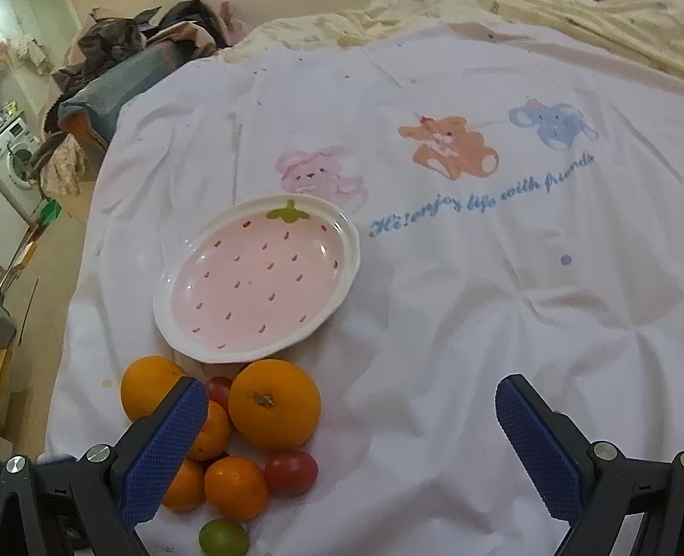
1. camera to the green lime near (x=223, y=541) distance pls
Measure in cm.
15.6
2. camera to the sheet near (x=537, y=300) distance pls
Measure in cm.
24.2
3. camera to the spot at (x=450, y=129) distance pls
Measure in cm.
39.5
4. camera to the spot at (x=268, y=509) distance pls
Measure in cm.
18.5
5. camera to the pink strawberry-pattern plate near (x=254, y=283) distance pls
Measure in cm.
32.4
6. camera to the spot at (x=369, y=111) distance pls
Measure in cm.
46.2
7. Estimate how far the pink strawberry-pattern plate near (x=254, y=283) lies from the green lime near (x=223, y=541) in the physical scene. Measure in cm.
22.7
